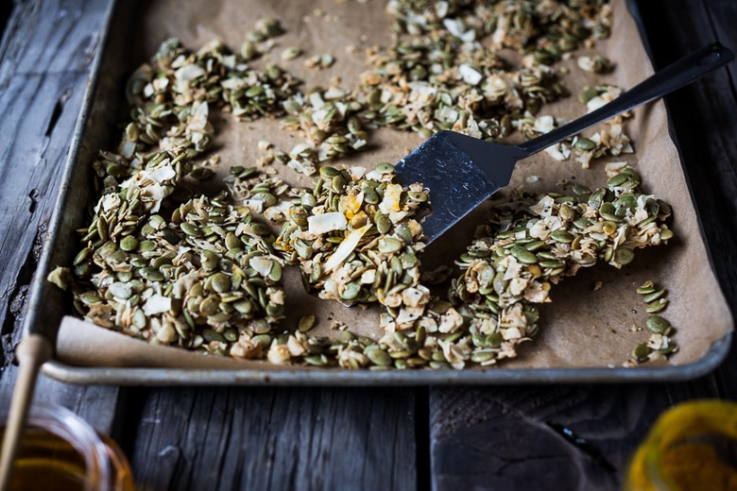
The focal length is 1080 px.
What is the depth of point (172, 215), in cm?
58.9
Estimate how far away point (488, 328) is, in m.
0.546
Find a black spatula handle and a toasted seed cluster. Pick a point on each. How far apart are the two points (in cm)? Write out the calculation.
Black spatula handle: at (640, 93), depth ≈ 60.3 cm
Toasted seed cluster: at (551, 252), depth ≈ 55.7 cm
Offset across the image ≈ 10.5 cm
Depth offset = 60.3 - 55.7 = 4.6 cm
Distance = sqrt(offset across the image^2 + depth offset^2) = sqrt(10.5^2 + 4.6^2) = 11.5 cm
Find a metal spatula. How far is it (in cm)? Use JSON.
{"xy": [494, 164], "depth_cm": 58.6}
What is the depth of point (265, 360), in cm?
53.6
